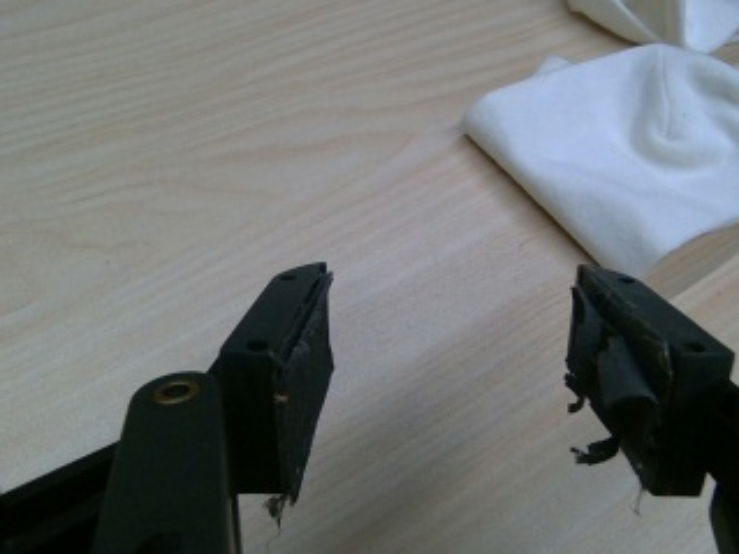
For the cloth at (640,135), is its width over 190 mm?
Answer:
no
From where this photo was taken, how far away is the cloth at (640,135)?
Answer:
Looks like 174 mm.
